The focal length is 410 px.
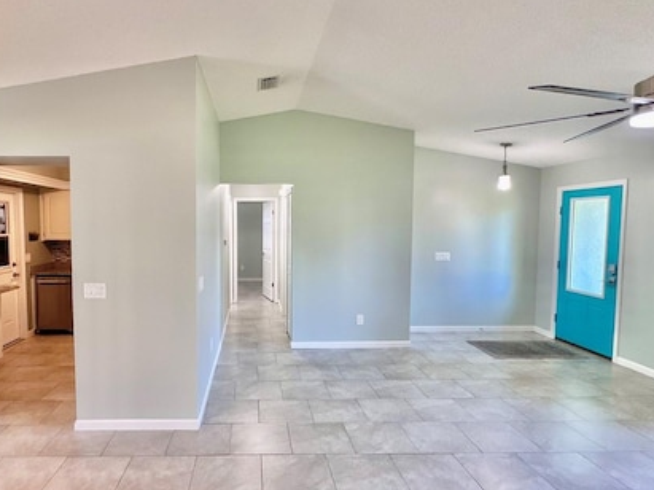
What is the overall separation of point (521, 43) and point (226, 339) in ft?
15.3

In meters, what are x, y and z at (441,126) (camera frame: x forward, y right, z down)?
(5.16, 1.27, -1.39)

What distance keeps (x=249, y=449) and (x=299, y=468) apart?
42 cm

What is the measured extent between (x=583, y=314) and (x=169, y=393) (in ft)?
17.6

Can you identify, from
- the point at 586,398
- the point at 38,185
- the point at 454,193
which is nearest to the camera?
the point at 586,398

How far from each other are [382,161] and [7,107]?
4.10 m

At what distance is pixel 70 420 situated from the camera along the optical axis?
3.10 meters

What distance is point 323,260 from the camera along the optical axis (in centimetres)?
541

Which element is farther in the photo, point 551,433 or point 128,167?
point 551,433

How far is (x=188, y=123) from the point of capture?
9.89ft

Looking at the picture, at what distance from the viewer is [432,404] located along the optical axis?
3.91m

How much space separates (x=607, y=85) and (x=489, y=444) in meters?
2.81

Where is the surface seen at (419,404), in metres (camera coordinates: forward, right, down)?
(3.89, 0.77, 1.43)

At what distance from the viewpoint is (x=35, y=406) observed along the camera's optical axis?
129 inches

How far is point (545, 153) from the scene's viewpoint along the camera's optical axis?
5866 millimetres

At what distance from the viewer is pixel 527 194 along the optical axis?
6.79 meters

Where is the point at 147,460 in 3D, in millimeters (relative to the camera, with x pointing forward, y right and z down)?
(2656, -1244, 1478)

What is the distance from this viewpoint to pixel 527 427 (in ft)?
11.9

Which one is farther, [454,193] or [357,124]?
[454,193]

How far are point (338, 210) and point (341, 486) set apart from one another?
3412mm

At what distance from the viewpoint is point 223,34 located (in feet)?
9.01

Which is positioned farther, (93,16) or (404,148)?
(404,148)

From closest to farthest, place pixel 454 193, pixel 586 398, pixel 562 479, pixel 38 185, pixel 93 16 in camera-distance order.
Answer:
1. pixel 93 16
2. pixel 562 479
3. pixel 586 398
4. pixel 38 185
5. pixel 454 193
